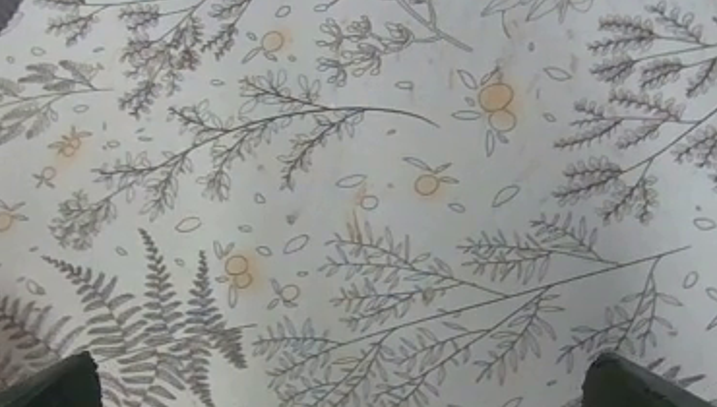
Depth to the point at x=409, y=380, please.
approximately 29.3 centimeters
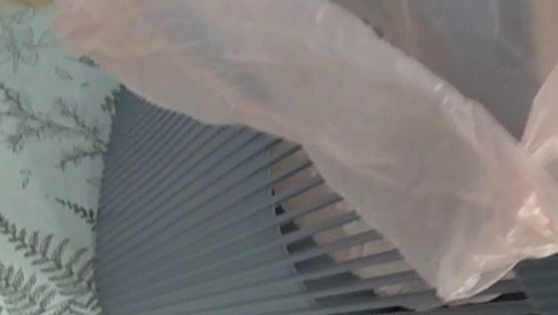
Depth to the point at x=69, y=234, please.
approximately 36.9 centimeters
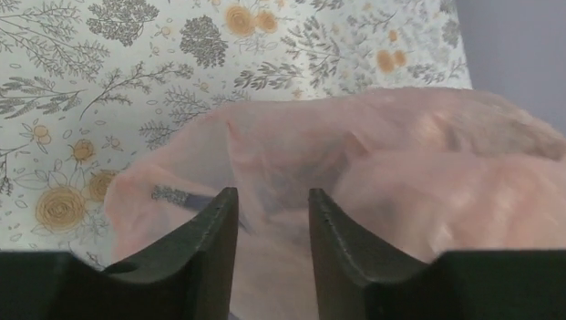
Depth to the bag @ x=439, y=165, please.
approximately 13.4 centimeters
